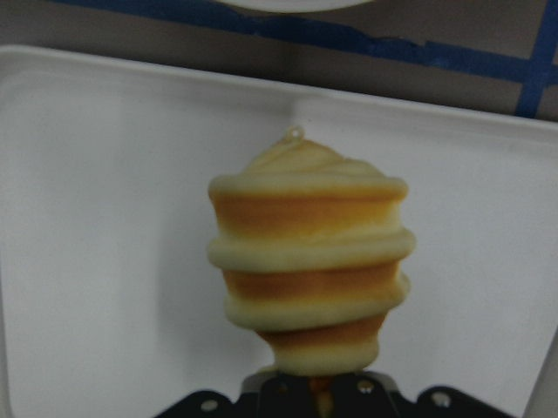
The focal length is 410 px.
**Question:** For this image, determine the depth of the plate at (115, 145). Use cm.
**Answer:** 18.0cm

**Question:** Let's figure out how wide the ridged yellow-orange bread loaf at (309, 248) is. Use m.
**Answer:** 0.061m

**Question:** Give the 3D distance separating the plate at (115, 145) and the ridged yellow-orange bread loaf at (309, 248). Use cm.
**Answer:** 11.6cm

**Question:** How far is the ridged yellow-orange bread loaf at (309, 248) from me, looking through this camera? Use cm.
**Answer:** 10.6cm

